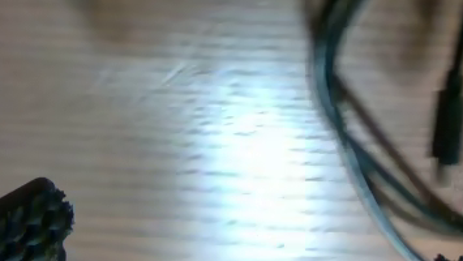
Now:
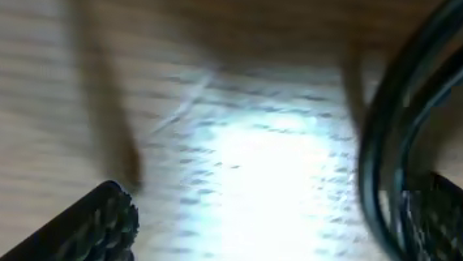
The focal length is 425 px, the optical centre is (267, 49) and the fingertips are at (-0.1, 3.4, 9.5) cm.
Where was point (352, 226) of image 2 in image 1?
[312, 140]
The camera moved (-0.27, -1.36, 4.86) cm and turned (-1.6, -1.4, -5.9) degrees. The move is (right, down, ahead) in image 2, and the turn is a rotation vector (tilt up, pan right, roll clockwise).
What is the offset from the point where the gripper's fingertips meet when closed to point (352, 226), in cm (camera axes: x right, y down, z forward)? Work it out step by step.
Same point in image 1: (312, 140)
Lens distortion: small
Without the rotation = (312, 140) rotated by (1.6, 1.4, 5.9) degrees = (313, 133)
Shift in y = 133 - 226 = -93 px
Pixels from centre = 133 - 49 = 84 px
Depth = (focal length × move down - pixels from centre × move ahead) / shift = (425 × (-1.36) - 84 × 4.86) / (-93) = (-578 - 408.24) / (-93) = -986.24 / (-93) = 10.6 cm
Right of the camera = (x - centre x) × depth / focal length = (352 - 267) × 10.6 / 425 = 2.1 cm
Down from the camera = (y - centre y) × depth / focal length = (226 - 49) × 10.6 / 425 = 4.4 cm
From the fingertips = (right, down, depth) - fingertips = (2.1, 4.4, 10.6) - (-0.1, 3.4, 9.5) = (2.2, 1.0, 1.1) cm
Would the fingertips close on that exact spot? maybe
